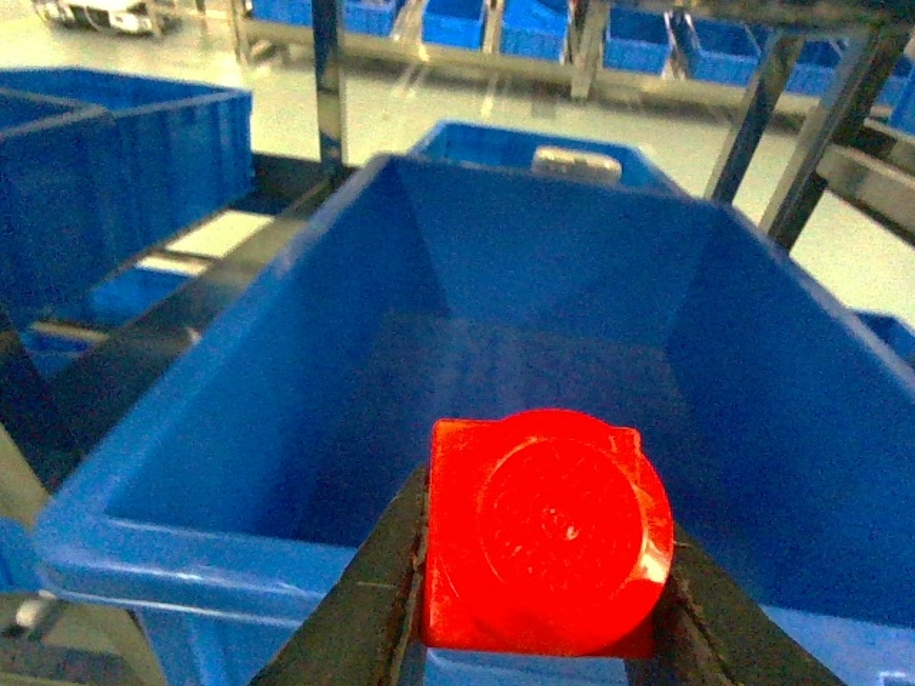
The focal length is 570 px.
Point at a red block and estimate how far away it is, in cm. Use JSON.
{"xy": [543, 520], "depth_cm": 7.0}
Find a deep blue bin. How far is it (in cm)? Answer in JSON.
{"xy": [200, 538], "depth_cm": 16.2}
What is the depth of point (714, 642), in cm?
6.3
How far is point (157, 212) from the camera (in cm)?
74.3
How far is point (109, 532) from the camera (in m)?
0.161
